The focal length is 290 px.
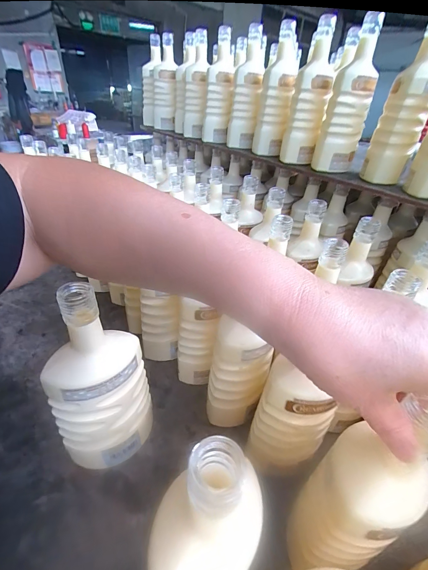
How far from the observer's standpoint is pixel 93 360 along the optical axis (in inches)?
11.07

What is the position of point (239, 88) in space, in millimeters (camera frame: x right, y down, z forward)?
(60, -461, 669)

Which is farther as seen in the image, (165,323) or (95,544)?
(165,323)

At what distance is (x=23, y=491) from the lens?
34.4 centimetres

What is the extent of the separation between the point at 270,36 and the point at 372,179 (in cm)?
43.5

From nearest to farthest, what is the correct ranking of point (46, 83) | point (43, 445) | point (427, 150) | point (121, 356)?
point (121, 356) → point (43, 445) → point (427, 150) → point (46, 83)

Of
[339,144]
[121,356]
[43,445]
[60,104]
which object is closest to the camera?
[121,356]

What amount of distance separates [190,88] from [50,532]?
0.879 meters

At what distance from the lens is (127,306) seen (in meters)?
0.525

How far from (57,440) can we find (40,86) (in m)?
2.408

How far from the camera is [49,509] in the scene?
0.331m

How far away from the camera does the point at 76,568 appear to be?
0.950 ft

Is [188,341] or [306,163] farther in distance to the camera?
[306,163]

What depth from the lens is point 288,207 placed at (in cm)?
73.4

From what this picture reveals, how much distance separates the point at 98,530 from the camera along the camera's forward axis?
31.7 cm

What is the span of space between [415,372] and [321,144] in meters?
0.565

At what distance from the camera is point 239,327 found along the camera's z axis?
32.6 cm

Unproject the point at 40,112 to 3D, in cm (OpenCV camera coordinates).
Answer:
(-138.2, -137.6, 227.4)

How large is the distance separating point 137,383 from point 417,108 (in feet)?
1.998

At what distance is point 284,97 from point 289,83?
0.031 metres

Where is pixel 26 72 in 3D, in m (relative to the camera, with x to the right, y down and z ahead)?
(-1.167, -1.329, 1.782)

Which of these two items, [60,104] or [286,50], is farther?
[60,104]

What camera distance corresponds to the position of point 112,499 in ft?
1.120
